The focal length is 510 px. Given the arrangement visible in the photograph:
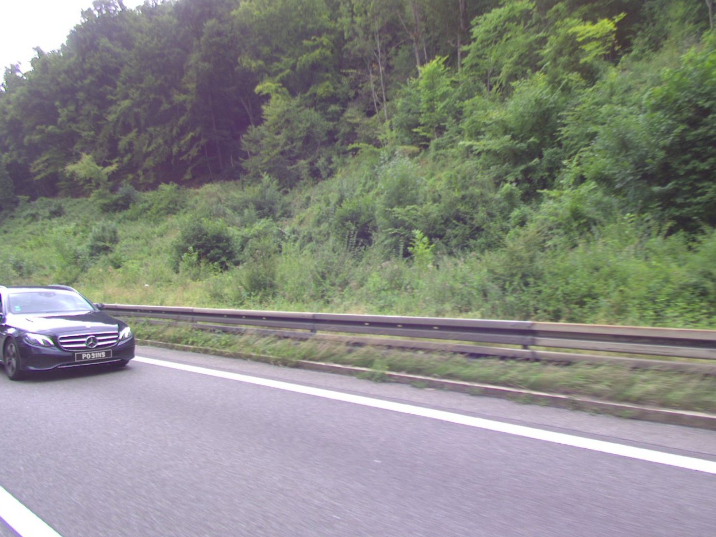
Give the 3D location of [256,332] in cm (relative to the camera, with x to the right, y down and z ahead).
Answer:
(-202, 124, 994)

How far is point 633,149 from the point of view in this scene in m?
15.0

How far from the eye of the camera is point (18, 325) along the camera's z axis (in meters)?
8.96

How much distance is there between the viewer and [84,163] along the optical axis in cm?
7800

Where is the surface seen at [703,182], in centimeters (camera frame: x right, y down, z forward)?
(963, -232, 1447)

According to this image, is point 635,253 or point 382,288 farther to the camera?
point 382,288

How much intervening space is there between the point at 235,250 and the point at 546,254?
32.3 meters

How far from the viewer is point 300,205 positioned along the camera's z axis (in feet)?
177

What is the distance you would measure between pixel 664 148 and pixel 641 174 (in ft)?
3.26

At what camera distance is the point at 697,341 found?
552 centimetres

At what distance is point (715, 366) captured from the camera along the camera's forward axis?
17.5 ft

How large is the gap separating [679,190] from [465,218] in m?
10.5

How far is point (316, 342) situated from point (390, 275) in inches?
346

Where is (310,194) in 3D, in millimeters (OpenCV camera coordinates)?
(-5230, -7855, 55594)

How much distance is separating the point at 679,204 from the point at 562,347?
36.3ft

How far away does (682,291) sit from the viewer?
9272mm

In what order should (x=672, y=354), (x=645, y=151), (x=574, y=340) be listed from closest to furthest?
(x=672, y=354) < (x=574, y=340) < (x=645, y=151)

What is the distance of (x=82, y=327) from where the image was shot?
32.2ft

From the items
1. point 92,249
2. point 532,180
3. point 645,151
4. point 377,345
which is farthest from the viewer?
point 92,249

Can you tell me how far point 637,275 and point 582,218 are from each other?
852 cm

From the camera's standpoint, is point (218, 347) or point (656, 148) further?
point (656, 148)

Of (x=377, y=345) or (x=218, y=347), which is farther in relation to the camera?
(x=218, y=347)

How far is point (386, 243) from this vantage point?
95.1 feet
